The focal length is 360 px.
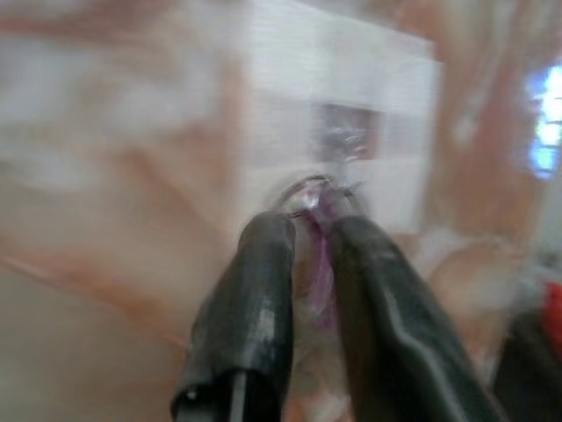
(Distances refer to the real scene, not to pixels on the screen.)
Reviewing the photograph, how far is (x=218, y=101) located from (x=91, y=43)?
0.04m

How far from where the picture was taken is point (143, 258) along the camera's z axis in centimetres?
12.2

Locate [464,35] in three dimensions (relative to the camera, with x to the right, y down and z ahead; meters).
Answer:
(0.087, -0.079, 0.167)

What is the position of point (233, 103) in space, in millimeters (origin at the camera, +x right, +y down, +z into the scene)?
(-16, -34, 122)

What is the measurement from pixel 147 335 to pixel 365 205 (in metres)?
0.10

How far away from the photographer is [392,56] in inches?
5.89

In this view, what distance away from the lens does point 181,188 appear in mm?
121

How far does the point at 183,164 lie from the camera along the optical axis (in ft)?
0.39

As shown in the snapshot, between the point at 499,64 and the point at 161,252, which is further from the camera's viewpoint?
the point at 499,64

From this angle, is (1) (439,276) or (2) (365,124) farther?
(1) (439,276)

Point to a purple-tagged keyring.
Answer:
[318, 255]

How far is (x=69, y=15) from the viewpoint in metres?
0.10

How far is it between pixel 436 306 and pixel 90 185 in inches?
3.93

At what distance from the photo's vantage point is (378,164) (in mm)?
161

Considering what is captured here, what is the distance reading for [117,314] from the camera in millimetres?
123

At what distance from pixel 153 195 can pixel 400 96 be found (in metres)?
0.11

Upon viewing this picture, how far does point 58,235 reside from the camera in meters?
0.11

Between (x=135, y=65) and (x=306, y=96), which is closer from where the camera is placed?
(x=135, y=65)
